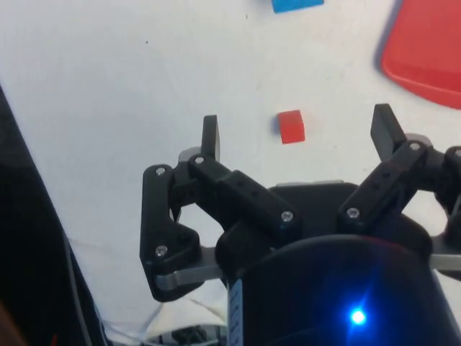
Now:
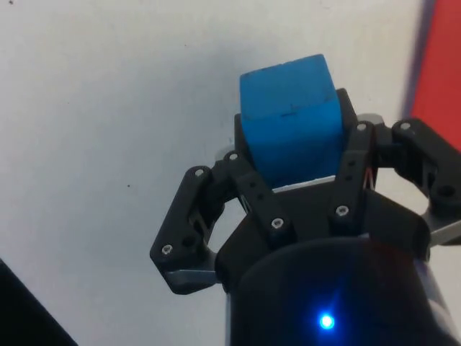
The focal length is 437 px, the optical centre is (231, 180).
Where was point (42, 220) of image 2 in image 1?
[59, 63]
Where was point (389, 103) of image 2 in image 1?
[383, 15]
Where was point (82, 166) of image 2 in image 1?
[113, 14]
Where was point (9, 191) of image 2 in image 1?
[37, 25]
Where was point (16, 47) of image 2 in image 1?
out of view
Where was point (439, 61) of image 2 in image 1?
out of view
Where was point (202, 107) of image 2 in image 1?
out of view
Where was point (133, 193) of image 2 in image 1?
[151, 54]
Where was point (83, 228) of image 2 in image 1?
[94, 80]
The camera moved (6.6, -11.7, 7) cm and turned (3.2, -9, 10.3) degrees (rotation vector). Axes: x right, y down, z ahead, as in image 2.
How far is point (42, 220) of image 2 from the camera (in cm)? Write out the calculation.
Match in image 1: (59, 63)
Lens distortion: small
Without the rotation = (59, 63) rotated by (-3.2, 9, -10.3) degrees = (121, 118)
Parallax in y = 118 − 220 = -102 px
Pixels from centre = 118 − 180 = -62 px
Depth = (focal length × move down − pixels from centre × move ahead) ÷ parallax = (437 × (-11.7) − (-62) × 7) ÷ (-102) = (-5112.9 − (-434)) ÷ (-102) = -4678.9 ÷ (-102) = 45.9 cm
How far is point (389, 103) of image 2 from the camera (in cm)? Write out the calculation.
Match in image 1: (383, 15)
Lens distortion: small
Without the rotation = (383, 15) rotated by (-3.2, 9, -10.3) degrees = (428, 1)
Parallax in y = 1 − 103 = -102 px
Pixels from centre = 1 − 180 = -179 px
Depth = (focal length × move down − pixels from centre × move ahead) ÷ parallax = (437 × (-11.7) − (-179) × 7) ÷ (-102) = (-5112.9 − (-1253)) ÷ (-102) = -3859.9 ÷ (-102) = 37.8 cm
